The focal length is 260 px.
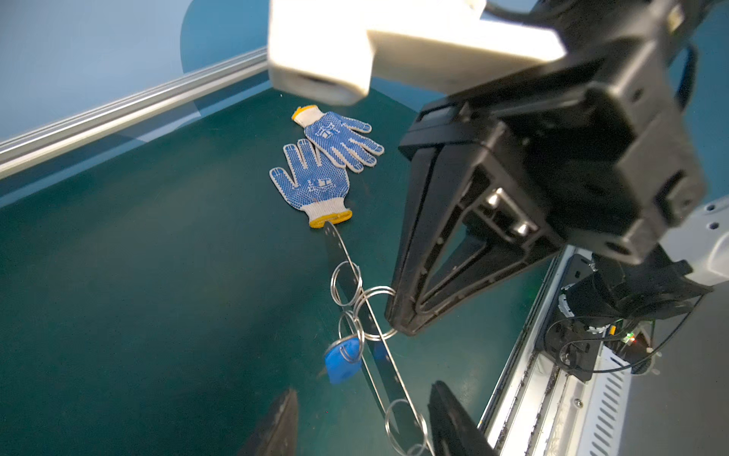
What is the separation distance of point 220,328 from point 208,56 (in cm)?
49.4

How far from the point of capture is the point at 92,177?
0.44m

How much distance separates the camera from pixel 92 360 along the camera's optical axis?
0.30 metres

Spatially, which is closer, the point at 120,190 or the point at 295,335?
the point at 295,335

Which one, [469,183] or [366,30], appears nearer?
[366,30]

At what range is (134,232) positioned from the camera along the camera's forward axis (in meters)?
0.39

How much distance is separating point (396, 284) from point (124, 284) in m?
0.41

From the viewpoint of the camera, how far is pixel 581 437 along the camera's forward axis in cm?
30.8

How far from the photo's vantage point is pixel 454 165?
98 mm

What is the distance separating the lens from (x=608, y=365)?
353mm

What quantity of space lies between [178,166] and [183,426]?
1.323 feet

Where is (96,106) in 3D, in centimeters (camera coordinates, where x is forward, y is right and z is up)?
(41.6, -42.6, 22.6)

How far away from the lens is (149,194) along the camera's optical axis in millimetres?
432

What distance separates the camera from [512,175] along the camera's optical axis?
0.306 ft

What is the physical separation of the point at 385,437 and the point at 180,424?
0.23m

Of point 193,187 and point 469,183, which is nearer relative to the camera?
point 469,183

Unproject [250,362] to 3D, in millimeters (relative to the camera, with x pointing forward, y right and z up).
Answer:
(318, -134, -125)

